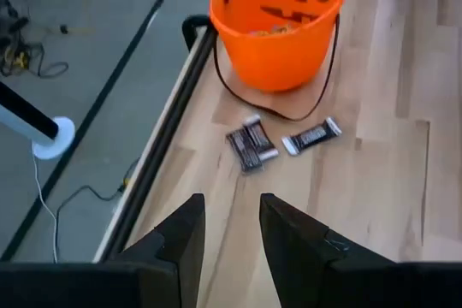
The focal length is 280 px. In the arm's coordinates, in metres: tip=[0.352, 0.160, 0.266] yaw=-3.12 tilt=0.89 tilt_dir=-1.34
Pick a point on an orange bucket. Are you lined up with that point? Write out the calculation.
Orange bucket: pixel (276, 59)
Spot straight below the gripper: (272, 277)
Offset right in the image ≈ 0.042 m
Offset up in the image ≈ 0.257 m
Image right, in the arm's axes = (cos(yaw), sin(yaw)) = (cos(-3.12), sin(-3.12)) = (-1.000, -0.022)
Image up, in the arm's axes = (-sin(yaw), cos(yaw)) = (0.022, -1.000)
Move = offset right × image right + offset up × image up = 0.042 × (-1.000, -0.022) + 0.257 × (0.022, -1.000) = (-0.036, -0.258) m
New position = tip + move = (0.352, 0.160) + (-0.036, -0.258) = (0.316, -0.098) m
Length of the move = √((-0.036)² + (-0.258)²) = 0.260 m
Lined up (within 0.02 m)? 0.260 ≥ 0.02, so no
